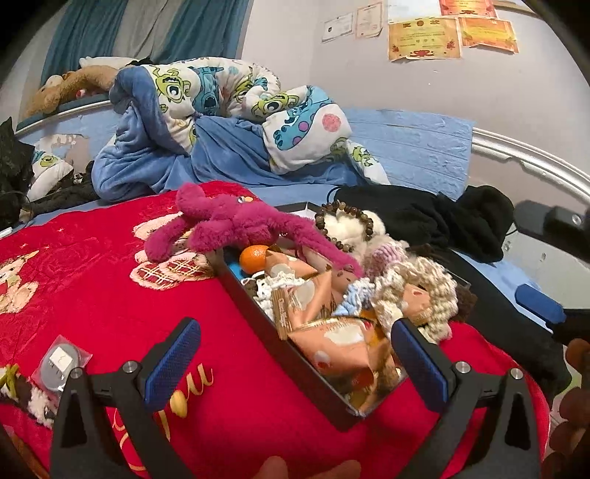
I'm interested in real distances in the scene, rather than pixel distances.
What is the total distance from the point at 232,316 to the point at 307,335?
104mm

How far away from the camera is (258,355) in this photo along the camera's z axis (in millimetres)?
168

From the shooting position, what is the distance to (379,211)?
40.5 centimetres

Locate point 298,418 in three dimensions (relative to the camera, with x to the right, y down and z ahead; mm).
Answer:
(2, 111, 121)

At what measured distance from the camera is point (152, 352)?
73 mm

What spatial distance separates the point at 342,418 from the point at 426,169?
880 millimetres

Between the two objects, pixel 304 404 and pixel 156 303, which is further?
pixel 156 303

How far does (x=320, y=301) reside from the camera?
0.151 meters

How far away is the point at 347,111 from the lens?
974 mm

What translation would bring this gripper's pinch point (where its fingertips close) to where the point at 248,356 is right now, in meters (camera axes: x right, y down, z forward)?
(-0.038, 0.050, 0.035)

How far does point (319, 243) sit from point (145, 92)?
0.776 metres

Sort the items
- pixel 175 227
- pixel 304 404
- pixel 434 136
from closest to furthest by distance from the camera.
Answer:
pixel 304 404, pixel 175 227, pixel 434 136

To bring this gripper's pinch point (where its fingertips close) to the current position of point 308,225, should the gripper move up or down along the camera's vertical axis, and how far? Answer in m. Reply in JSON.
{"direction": "up", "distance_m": 0.064}

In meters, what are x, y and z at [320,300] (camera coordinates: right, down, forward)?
(0.018, 0.034, 0.152)

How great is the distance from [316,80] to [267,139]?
0.750m

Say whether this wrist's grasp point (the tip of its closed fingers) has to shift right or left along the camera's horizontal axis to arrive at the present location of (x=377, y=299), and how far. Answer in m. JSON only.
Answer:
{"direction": "right", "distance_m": 0.057}

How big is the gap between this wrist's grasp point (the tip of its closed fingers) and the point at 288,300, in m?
0.036

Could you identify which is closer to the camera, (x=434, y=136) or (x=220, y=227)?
(x=220, y=227)

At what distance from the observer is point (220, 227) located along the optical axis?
235mm

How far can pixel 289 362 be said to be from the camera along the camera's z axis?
143 mm

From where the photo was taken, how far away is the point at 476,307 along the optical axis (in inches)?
8.66

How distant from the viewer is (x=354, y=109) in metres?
0.938

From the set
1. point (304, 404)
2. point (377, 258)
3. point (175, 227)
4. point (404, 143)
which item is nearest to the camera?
point (304, 404)

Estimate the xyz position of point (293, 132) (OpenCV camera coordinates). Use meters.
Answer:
(-0.008, -0.441, 0.754)

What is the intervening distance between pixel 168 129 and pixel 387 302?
0.808 m

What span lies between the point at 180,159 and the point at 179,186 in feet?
0.428
